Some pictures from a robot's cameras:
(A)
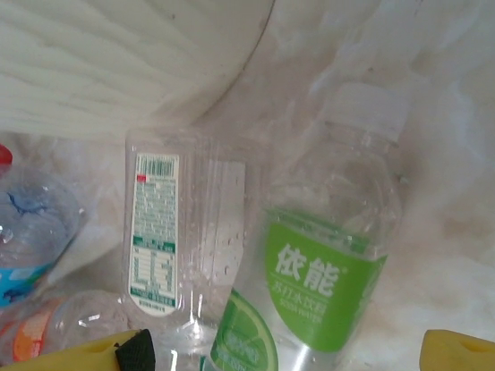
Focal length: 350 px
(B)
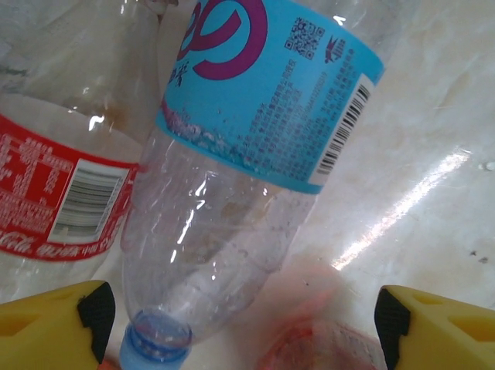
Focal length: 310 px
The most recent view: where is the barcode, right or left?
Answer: left
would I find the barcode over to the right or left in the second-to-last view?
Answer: left
